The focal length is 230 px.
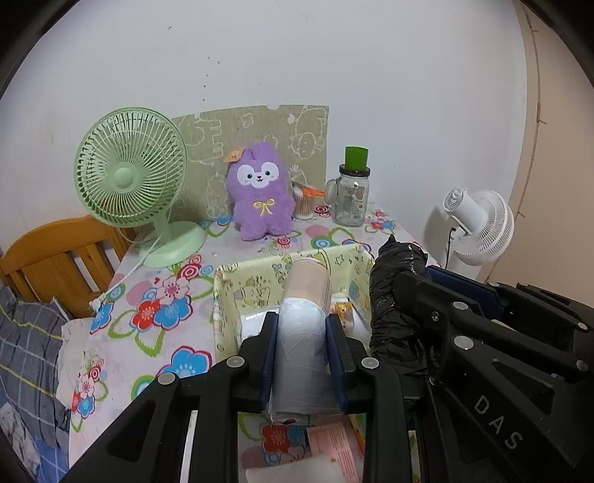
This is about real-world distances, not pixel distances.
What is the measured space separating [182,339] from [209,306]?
0.234ft

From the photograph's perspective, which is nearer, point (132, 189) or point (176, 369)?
point (176, 369)

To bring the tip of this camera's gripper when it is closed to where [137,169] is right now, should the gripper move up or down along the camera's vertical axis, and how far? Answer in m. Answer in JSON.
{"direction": "up", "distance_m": 0.172}

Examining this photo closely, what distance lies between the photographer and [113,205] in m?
0.27

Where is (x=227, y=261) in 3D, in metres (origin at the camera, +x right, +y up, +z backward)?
(-0.142, -0.004, -0.431)

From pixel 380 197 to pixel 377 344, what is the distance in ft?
2.09

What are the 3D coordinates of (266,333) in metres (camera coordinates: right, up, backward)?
(-0.015, -0.033, -0.097)

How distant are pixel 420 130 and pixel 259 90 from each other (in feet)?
1.60

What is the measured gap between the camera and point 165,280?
384 millimetres

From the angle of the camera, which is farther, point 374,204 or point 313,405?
point 374,204

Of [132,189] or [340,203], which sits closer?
[132,189]

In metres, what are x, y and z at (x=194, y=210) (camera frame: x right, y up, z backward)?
(-0.278, 0.131, -0.548)

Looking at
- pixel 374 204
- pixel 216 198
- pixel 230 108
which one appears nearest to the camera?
pixel 230 108

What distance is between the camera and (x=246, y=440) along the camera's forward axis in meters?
0.18

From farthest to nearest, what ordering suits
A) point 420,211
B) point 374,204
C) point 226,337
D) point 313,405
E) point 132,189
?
point 420,211 → point 374,204 → point 132,189 → point 226,337 → point 313,405

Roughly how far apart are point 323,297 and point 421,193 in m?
0.75

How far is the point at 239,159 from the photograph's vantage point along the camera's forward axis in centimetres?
45.8

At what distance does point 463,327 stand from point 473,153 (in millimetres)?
958

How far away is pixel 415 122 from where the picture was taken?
534 mm

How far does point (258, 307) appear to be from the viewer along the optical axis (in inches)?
12.14

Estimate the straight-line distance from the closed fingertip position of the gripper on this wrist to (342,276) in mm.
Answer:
200

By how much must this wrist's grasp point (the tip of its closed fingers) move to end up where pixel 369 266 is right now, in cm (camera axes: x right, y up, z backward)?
(8.8, 2.6, -14.8)

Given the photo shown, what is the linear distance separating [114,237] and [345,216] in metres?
0.61

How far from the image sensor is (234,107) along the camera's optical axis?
0.43m

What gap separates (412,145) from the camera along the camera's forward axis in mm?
579

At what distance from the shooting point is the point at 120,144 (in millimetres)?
232

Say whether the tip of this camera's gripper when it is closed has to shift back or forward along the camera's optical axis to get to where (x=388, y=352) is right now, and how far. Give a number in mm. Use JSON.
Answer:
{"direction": "back", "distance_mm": 19}
